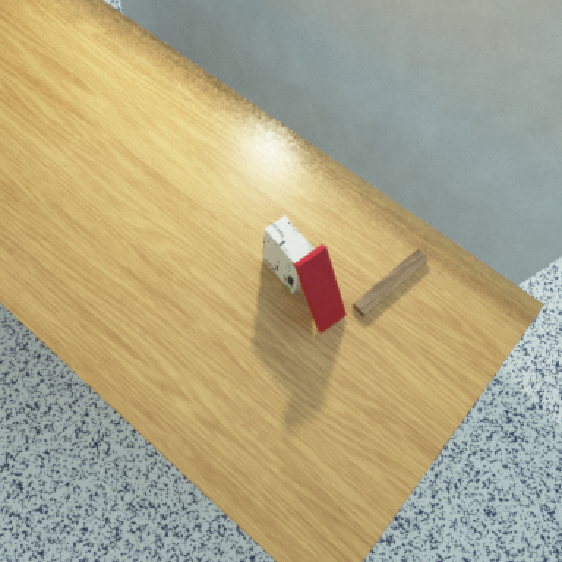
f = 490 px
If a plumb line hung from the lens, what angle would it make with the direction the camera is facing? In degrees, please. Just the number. 23
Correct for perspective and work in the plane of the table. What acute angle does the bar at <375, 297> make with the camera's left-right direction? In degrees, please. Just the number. 42
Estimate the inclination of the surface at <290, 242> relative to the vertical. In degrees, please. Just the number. 89
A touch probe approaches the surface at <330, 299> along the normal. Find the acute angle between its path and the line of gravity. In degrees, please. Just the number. 55
